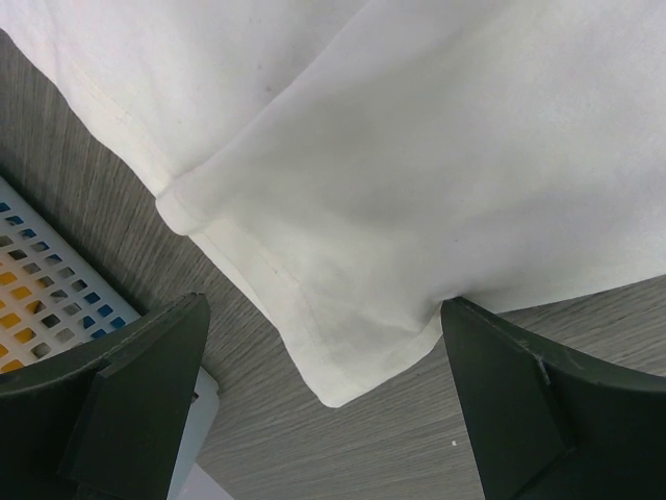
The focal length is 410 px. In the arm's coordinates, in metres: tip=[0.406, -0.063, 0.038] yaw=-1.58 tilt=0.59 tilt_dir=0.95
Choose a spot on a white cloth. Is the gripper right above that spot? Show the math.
White cloth: pixel (373, 160)
Going straight down, the gripper lands at: (344, 279)
Error right in the image ≈ 0.009 m
Error up in the image ≈ 0.049 m
Image right, in the arm's axes = (cos(yaw), sin(yaw)) = (cos(-1.58), sin(-1.58)) = (-0.009, -1.000)
Image up, in the arm's axes = (-sin(yaw), cos(yaw)) = (1.000, -0.009)
Move = error right × image right + error up × image up = 0.009 × (-0.009, -1.000) + 0.049 × (1.000, -0.009) = (0.049, -0.009) m
Goal = tip + move = (0.406, -0.063) + (0.049, -0.009) = (0.455, -0.072) m
Length of the move = √(0.049² + (-0.009)²) = 0.050 m
Lined up (within 0.02 m)? 0.050 ≥ 0.02, so no
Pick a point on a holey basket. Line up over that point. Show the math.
Holey basket: pixel (58, 306)
Going straight down, the gripper lands at: (344, 279)
Error right in the image ≈ -0.156 m
Error up in the image ≈ -0.049 m
Image right, in the arm's axes = (cos(yaw), sin(yaw)) = (cos(-1.58), sin(-1.58)) = (-0.009, -1.000)
Image up, in the arm's axes = (-sin(yaw), cos(yaw)) = (1.000, -0.009)
Move = error right × image right + error up × image up = -0.156 × (-0.009, -1.000) + (-0.049) × (1.000, -0.009) = (-0.048, 0.156) m
Goal = tip + move = (0.406, -0.063) + (-0.048, 0.156) = (0.358, 0.093) m
Length of the move = √((-0.048)² + 0.156²) = 0.163 m
Lined up before moving (within 0.02 m)? 0.163 ≥ 0.02, so no
